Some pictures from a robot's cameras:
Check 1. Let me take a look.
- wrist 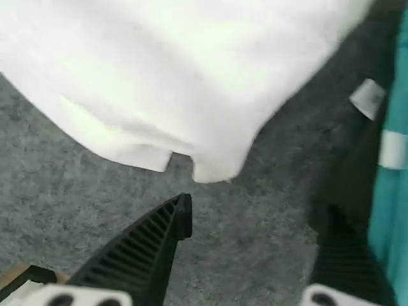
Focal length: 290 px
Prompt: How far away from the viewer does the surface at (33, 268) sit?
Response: 177 mm

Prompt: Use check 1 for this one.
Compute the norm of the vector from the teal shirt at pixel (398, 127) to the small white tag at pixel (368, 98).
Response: 33 mm

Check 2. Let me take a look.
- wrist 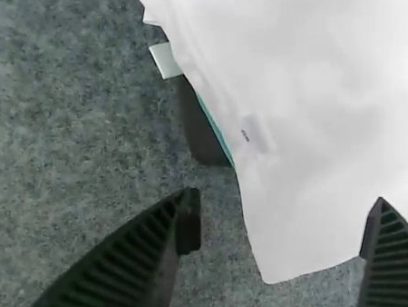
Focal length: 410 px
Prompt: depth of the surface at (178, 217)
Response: 114 mm

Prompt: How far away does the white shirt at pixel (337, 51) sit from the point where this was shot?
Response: 139 mm

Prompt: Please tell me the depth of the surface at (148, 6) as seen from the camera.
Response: 139 mm

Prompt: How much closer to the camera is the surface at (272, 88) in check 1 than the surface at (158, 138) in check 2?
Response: 49 mm

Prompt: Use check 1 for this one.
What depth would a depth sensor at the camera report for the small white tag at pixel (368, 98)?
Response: 144 mm

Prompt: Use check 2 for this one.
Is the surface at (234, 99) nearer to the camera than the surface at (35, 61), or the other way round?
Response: The surface at (234, 99)

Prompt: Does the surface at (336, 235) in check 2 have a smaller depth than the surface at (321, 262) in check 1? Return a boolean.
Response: False

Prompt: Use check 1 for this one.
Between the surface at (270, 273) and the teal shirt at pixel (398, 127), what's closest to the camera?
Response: The teal shirt at pixel (398, 127)

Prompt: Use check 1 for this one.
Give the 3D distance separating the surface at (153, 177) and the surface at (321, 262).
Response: 97 mm

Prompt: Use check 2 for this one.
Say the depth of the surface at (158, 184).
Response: 196 mm

